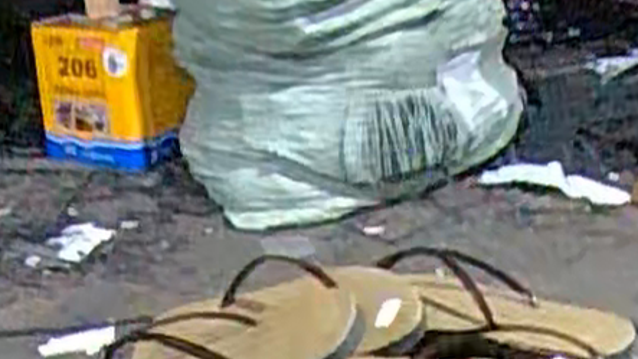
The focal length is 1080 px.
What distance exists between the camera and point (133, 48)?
1.678m

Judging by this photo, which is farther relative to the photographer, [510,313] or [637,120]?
[637,120]

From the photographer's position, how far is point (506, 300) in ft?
2.429

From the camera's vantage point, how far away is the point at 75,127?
6.149 feet

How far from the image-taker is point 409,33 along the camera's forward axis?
5.321ft

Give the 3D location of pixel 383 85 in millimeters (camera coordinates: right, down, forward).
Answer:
(98, -141, 1628)

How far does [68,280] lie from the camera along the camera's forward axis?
5.018 ft

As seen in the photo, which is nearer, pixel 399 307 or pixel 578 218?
pixel 399 307

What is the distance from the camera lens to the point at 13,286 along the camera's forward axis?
4.970 ft

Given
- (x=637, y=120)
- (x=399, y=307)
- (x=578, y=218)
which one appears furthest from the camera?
(x=637, y=120)

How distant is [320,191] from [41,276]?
42.1 centimetres

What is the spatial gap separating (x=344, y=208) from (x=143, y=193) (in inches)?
14.55

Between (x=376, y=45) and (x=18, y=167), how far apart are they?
0.753 m

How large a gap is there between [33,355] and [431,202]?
63.2cm

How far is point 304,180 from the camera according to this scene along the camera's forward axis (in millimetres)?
1610

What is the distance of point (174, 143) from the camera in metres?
1.734

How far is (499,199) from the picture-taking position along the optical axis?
1607mm

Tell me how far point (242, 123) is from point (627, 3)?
1457 mm

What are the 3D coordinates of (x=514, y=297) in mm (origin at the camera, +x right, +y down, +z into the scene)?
(136, 82, 742)

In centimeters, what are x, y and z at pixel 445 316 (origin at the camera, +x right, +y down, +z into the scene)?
(8.7, 9.4, 73.9)

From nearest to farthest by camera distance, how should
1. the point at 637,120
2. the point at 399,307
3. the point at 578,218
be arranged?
the point at 399,307, the point at 578,218, the point at 637,120

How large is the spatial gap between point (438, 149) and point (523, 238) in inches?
7.93
